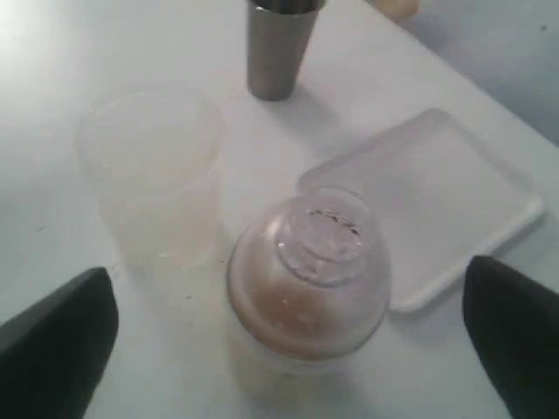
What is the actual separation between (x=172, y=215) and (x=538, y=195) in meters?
0.413

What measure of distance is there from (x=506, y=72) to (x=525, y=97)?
0.043 meters

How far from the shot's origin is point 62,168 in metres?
0.430

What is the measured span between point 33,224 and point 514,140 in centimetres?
54.5

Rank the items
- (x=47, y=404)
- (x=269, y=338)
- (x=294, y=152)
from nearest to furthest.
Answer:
(x=47, y=404) < (x=269, y=338) < (x=294, y=152)

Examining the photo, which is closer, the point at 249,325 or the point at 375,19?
the point at 249,325

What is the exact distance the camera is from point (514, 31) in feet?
1.894

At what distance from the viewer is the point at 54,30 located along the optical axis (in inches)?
21.57

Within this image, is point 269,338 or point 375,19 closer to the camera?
point 269,338

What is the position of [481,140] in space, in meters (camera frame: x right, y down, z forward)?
(0.249, -0.061, 0.533)

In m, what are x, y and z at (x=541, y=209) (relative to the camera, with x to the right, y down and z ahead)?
(0.289, 0.022, 0.479)

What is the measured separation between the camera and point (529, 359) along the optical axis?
0.303 feet

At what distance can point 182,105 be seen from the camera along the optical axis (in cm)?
33.3

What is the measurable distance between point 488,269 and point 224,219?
330 mm

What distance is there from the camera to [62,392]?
0.095 meters

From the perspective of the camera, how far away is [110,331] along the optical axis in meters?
0.118

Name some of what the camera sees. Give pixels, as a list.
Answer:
- cap (319, 236)

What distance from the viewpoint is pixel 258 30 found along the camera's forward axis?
444mm
